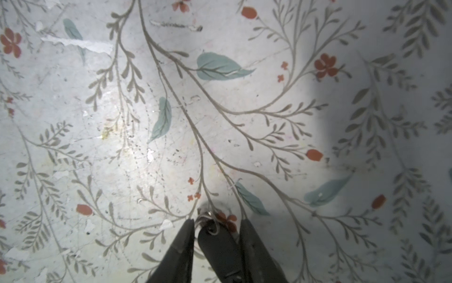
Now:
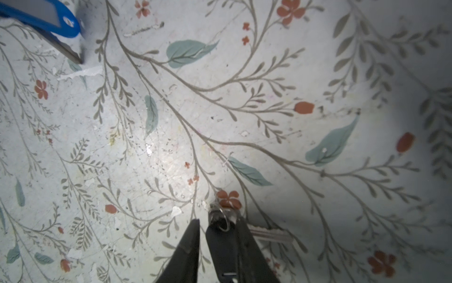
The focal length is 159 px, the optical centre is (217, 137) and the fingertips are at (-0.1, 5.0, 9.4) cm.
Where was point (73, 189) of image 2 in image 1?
[34, 178]
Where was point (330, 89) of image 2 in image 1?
[338, 145]
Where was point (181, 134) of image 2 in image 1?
[192, 148]
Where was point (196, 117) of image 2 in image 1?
[213, 136]
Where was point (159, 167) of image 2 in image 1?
[157, 176]
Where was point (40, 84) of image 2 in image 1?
[11, 35]
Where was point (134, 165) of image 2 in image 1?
[128, 168]
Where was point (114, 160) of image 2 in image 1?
[102, 156]
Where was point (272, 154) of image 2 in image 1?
[277, 188]
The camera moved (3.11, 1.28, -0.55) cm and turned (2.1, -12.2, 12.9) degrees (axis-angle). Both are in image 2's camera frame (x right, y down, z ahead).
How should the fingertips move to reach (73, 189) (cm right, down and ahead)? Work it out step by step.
Match in image 1: (34, 178)
Lens distortion: small
With the camera's turn undone = (34, 178) rotated by (-2.1, 12.2, -12.9) degrees = (107, 206)
Disparity in x = 107 - 73 = 34 px
Pixels from centre = 107 - 217 = -110 px
Depth = (focal length × move right - pixels from centre × move ahead) / disparity = (159 × 3.11 - (-110) × (-0.55)) / 34 = (494.49 - 60.5) / 34 = 433.99 / 34 = 12.8 cm
Right of the camera ≈ -11.6 cm
Down from the camera ≈ 3.9 cm
Offset = (right, down, depth) - fingertips = (-11.6, 3.9, 12.8) - (-0.1, 5.0, 9.4) = (-11.5, -1.1, 3.4) cm
Would closing now pinch that exact spot? no
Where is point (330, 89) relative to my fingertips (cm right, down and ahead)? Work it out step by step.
Match in image 1: (338, 145)
Lens distortion: small
With the camera's turn undone = (338, 145) rotated by (-2.1, 12.2, -12.9) degrees = (402, 116)
Disparity in x = 402 - 330 = 72 px
Pixels from centre = 402 - 217 = 185 px
Depth = (focal length × move right - pixels from centre × move ahead) / disparity = (159 × 3.11 - 185 × (-0.55)) / 72 = (494.49 - (-101.75)) / 72 = 596.24 / 72 = 8.3 cm
Right of the camera = (x - centre x) × depth / focal length = (330 - 217) × 8.3 / 159 = 5.9 cm
Down from the camera = (y - centre y) × depth / focal length = (89 - 137) × 8.3 / 159 = -2.5 cm
Offset = (right, down, depth) - fingertips = (5.9, -2.5, 8.3) - (-0.1, 5.0, 9.4) = (6.0, -7.5, -1.1) cm
Would closing now pinch that exact spot? no
